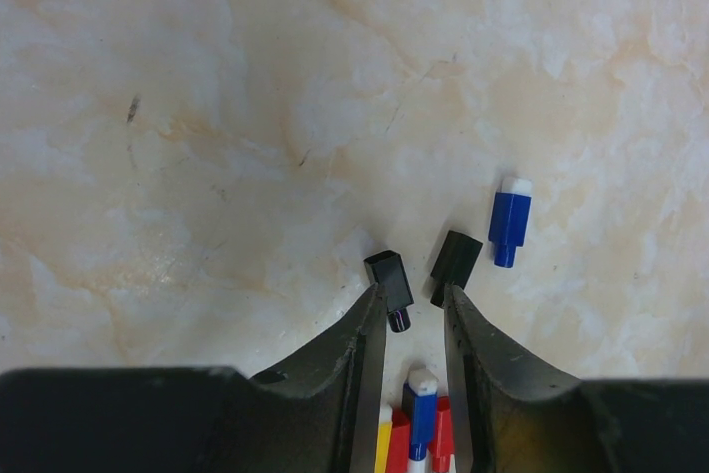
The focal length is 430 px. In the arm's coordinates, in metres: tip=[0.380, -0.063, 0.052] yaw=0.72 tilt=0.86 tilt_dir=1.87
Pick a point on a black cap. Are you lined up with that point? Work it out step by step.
Black cap: at (384, 267)
Going straight down, the gripper lands at: (386, 282)
Offset right in the picture ≈ -0.001 m
Offset up in the picture ≈ 0.006 m
Picture right, in the arm's axes = (cos(yaw), sin(yaw)) = (cos(0.72), sin(0.72)) = (0.752, 0.659)
Picture up, in the arm's axes = (-sin(yaw), cos(yaw)) = (-0.659, 0.752)
Move = offset right × picture right + offset up × picture up = -0.001 × (0.752, 0.659) + 0.006 × (-0.659, 0.752) = (-0.005, 0.004) m
Goal = tip + move = (0.380, -0.063) + (-0.005, 0.004) = (0.375, -0.059) m
Length of the move = √((-0.005)² + 0.004²) = 0.006 m
Lined up (within 0.02 m)? 0.006 < 0.02, so yes
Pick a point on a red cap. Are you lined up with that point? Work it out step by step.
Red cap: at (440, 447)
Going straight down, the gripper lands at: (386, 282)
Offset right in the picture ≈ 0.028 m
Offset up in the picture ≈ -0.079 m
Picture right, in the arm's axes = (cos(yaw), sin(yaw)) = (cos(0.72), sin(0.72)) = (0.752, 0.659)
Picture up, in the arm's axes = (-sin(yaw), cos(yaw)) = (-0.659, 0.752)
Move = offset right × picture right + offset up × picture up = 0.028 × (0.752, 0.659) + (-0.079) × (-0.659, 0.752) = (0.073, -0.041) m
Goal = tip + move = (0.380, -0.063) + (0.073, -0.041) = (0.453, -0.104) m
Length of the move = √(0.073² + (-0.041)²) = 0.084 m
Lined up (within 0.02 m)? 0.084 ≥ 0.02, so no
